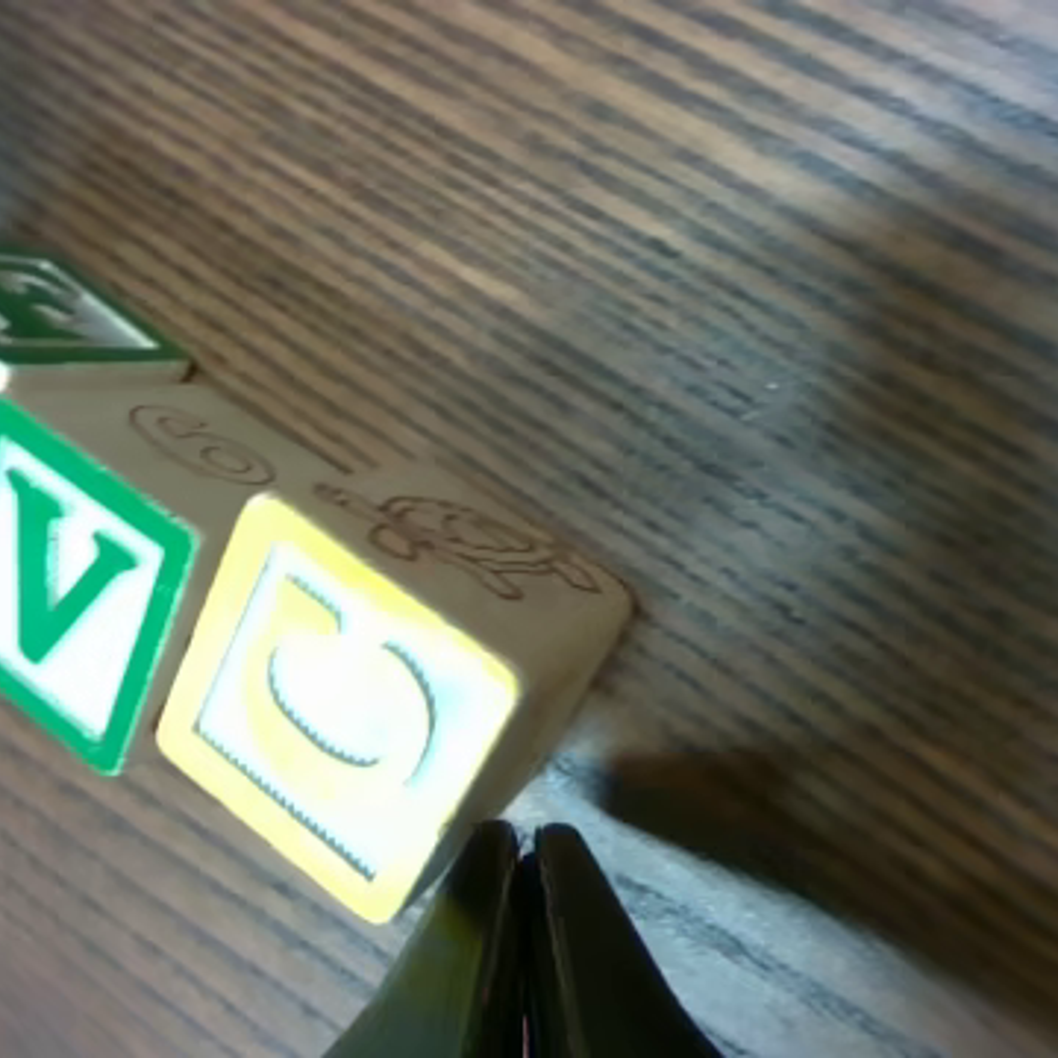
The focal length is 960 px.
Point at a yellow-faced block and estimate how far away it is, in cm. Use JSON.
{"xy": [407, 630], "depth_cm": 8.0}
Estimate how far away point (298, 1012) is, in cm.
13.2
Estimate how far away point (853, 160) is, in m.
0.09
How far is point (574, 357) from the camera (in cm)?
10.1
